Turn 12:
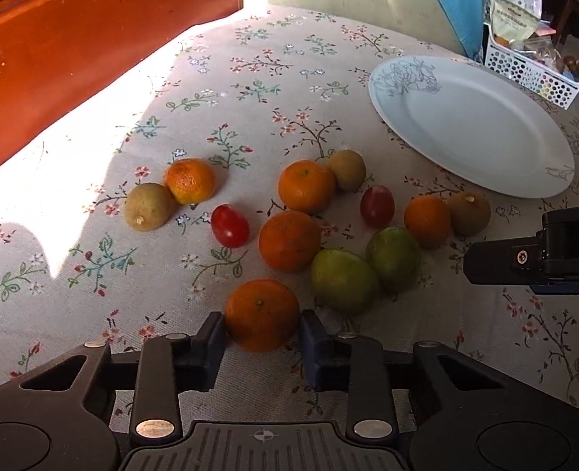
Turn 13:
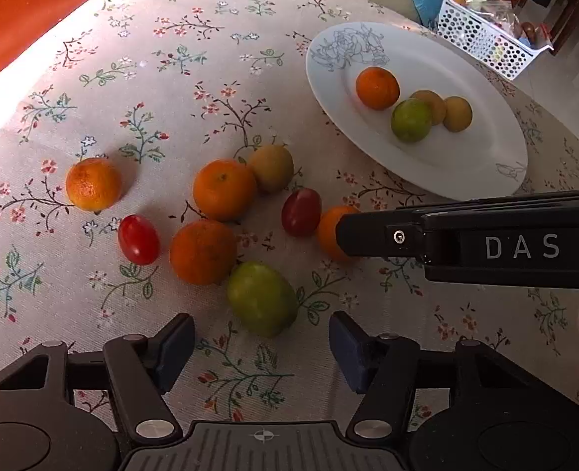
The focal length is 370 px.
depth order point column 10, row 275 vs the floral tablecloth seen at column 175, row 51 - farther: the floral tablecloth seen at column 175, row 51
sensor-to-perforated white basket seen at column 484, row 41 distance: 40.1 in
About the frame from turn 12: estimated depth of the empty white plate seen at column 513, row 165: 10.4 in
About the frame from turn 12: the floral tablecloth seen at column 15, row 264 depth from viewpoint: 7.1 in
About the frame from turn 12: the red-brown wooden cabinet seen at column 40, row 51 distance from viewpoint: 9.2 in
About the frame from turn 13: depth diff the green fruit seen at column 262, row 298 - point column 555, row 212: 3.4 in
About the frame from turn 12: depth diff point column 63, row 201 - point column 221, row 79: -4.2 in
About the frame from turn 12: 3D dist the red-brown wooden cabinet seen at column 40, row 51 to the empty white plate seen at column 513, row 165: 16.0 in
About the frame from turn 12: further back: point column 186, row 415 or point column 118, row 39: point column 118, row 39
